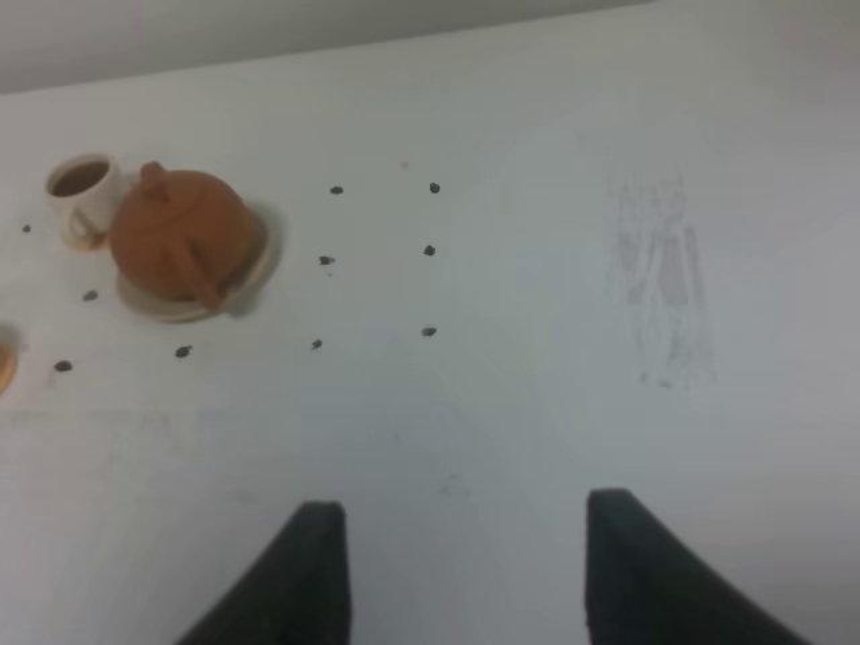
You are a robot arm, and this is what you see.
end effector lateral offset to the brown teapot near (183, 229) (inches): left: 6
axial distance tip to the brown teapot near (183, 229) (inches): 15
